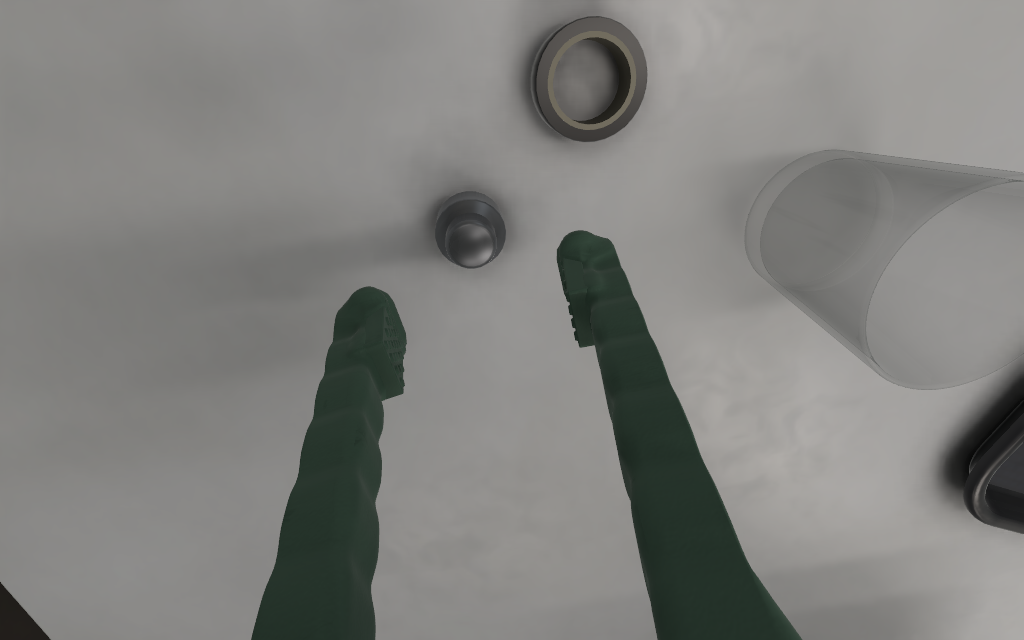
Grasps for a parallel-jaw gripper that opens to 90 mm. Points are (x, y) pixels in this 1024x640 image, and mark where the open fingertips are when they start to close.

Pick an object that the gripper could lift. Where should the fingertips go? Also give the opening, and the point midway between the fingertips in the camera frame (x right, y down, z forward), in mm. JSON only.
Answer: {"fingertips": [[413, 224], [527, 222]], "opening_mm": 52, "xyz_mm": [-19, -44, 233]}

